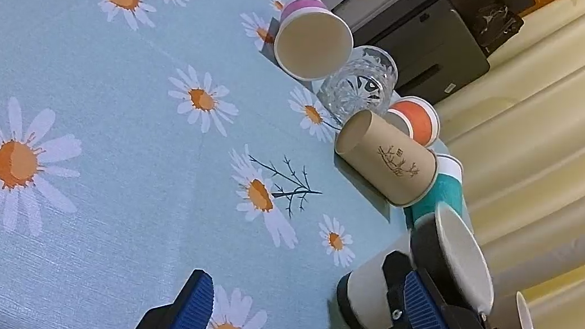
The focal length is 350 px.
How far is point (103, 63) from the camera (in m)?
0.169
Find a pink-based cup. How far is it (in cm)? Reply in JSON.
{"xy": [314, 43], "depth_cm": 31.2}
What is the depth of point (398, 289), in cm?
18.7
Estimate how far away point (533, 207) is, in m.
0.956
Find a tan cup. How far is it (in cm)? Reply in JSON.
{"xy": [395, 165], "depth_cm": 31.3}
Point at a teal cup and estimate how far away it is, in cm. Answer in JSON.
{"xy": [448, 183], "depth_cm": 37.5}
